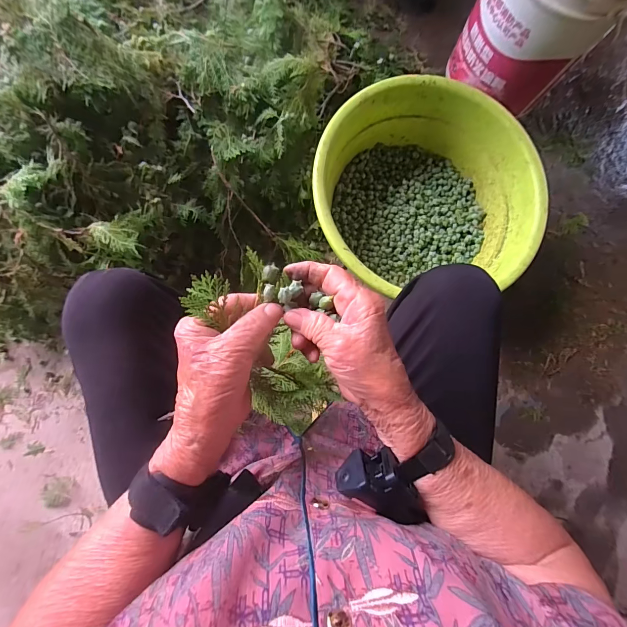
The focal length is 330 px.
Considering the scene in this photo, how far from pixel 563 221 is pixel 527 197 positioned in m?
0.215

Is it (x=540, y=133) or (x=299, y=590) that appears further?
(x=540, y=133)

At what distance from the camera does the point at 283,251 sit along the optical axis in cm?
70.5

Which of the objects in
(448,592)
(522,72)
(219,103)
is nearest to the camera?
(448,592)

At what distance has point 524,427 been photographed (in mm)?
695

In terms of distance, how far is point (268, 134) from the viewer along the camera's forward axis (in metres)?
0.619

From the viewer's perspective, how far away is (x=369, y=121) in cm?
65.6

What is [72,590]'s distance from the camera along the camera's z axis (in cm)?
21.4

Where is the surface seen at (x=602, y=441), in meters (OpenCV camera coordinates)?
(0.577, 0.256, 0.660)

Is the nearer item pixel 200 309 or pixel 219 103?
pixel 200 309

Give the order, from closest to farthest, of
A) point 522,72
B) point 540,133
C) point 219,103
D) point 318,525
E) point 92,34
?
point 318,525 < point 92,34 < point 219,103 < point 522,72 < point 540,133

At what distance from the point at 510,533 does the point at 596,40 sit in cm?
85.1

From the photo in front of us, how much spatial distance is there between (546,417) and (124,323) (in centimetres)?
79.7

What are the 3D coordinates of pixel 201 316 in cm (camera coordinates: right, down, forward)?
(-8.1, 0.2, 24.1)

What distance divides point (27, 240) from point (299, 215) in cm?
49.3

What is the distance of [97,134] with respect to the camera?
549mm

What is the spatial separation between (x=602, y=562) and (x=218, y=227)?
3.226ft

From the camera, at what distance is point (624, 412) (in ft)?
2.151

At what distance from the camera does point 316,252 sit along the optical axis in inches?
29.03

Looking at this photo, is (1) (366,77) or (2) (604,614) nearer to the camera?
(2) (604,614)

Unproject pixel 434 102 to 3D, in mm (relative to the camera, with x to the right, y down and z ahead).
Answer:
(241, -419, 656)

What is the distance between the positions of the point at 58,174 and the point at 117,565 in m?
0.580

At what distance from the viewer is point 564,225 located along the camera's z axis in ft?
2.476
